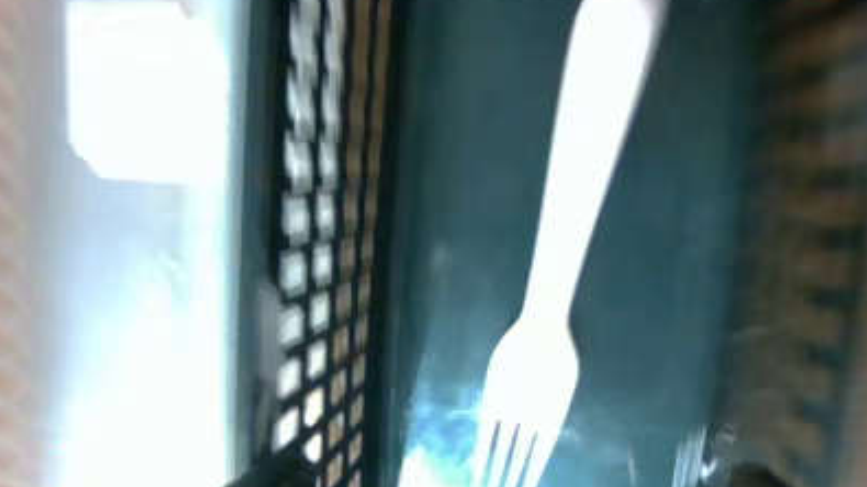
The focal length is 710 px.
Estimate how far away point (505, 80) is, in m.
0.214
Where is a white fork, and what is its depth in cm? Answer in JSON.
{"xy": [534, 367], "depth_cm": 22.5}
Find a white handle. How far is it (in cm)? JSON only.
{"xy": [617, 25], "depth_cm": 21.0}
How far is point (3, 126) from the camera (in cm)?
23.5
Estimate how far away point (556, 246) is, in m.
0.217
